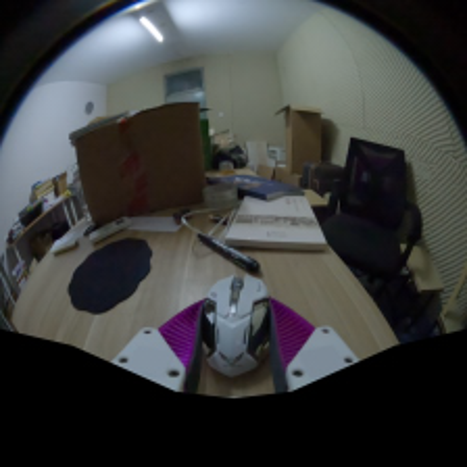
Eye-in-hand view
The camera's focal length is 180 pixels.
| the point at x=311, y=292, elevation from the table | 0.000 meters. |
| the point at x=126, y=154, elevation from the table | 0.193 meters. |
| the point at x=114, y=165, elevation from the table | 0.173 meters. |
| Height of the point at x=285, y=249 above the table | 0.000 meters. |
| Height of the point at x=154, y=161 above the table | 0.149 meters. |
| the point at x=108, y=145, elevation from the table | 0.241 meters. |
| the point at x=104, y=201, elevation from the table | 0.071 meters. |
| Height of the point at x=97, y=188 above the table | 0.119 meters. |
